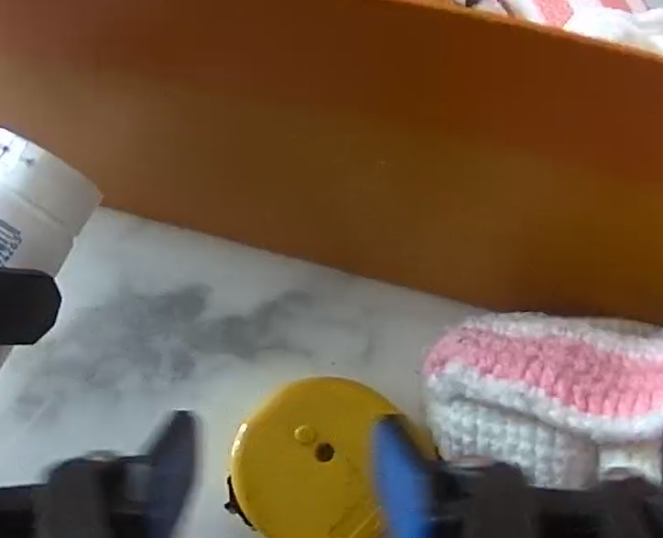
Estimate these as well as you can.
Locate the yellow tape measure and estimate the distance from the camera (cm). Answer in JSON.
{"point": [310, 474], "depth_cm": 15.4}
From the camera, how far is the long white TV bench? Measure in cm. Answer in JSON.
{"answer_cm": null}
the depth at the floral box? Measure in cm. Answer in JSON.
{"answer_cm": null}
